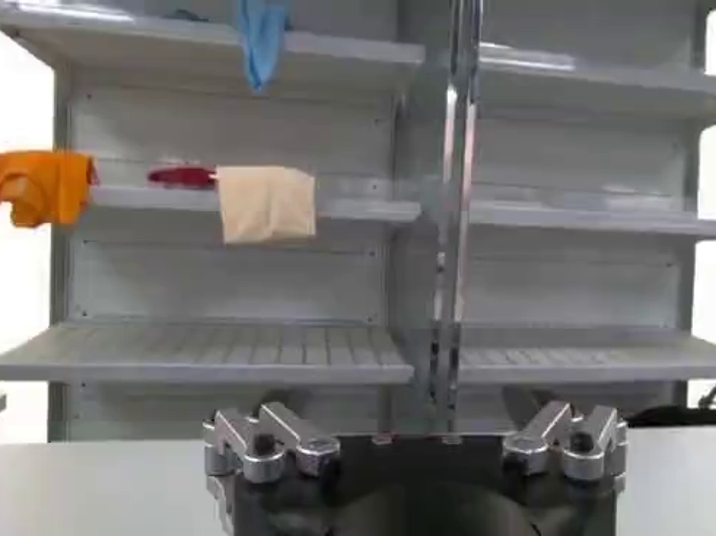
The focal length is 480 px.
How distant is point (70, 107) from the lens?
132.2 cm

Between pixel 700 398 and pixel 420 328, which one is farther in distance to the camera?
pixel 700 398

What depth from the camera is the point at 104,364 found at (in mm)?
1003

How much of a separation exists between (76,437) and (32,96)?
1006 mm

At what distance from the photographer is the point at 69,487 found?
0.465 meters

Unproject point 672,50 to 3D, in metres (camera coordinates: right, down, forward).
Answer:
(1.017, -0.704, 1.505)

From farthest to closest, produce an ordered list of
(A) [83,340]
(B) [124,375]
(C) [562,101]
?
1. (C) [562,101]
2. (A) [83,340]
3. (B) [124,375]

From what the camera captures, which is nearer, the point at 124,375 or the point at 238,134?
the point at 124,375

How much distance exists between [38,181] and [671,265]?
1.748 m

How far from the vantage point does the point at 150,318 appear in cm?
136.1

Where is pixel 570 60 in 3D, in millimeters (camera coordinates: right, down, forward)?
(492, -479, 1089)

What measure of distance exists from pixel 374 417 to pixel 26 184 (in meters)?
1.023

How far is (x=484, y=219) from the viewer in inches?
41.51

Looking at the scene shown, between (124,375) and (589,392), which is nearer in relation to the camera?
(124,375)

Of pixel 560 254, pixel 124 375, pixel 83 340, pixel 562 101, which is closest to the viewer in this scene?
pixel 124 375

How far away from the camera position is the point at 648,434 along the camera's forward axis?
62.8 centimetres

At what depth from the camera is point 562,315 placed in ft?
4.928

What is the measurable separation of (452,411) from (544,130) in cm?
94.9

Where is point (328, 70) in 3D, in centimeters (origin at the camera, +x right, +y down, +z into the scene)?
(-6.8, -47.3, 116.0)

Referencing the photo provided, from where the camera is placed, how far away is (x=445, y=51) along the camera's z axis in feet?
3.120

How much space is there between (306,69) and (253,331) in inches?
26.88

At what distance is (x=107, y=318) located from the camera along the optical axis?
1.344m

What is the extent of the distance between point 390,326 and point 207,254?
552mm
